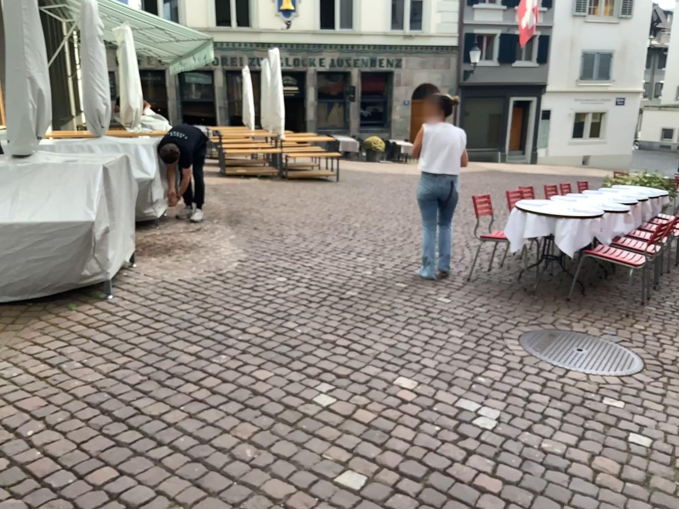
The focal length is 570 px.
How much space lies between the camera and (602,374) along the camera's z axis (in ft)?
10.8

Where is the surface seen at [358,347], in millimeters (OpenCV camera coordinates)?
(145, 553, 3414)

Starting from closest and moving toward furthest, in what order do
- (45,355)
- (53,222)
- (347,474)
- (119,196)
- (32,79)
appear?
(347,474) < (45,355) < (53,222) < (32,79) < (119,196)

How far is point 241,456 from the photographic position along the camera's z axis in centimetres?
225

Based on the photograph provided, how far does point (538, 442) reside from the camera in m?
2.52

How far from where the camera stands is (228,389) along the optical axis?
2785mm

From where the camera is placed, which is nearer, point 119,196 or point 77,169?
point 77,169

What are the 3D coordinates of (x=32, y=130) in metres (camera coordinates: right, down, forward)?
(-2.09, -0.86, 3.94)

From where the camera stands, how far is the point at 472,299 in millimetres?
4535

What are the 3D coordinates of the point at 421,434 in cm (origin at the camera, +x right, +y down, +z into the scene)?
(39, 79, 251)

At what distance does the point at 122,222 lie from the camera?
431 cm

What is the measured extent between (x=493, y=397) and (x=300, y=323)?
1.34 meters

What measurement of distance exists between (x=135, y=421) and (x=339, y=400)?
3.07 ft

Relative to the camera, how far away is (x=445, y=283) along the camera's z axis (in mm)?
4906

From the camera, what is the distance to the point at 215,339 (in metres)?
3.37

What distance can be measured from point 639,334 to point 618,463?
1988mm

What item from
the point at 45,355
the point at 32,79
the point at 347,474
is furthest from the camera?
the point at 32,79

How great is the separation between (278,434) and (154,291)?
2.09m

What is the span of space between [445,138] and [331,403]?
109 inches

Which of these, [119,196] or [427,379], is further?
[119,196]

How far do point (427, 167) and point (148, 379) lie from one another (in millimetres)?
2950

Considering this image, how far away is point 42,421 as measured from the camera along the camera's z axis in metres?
2.40
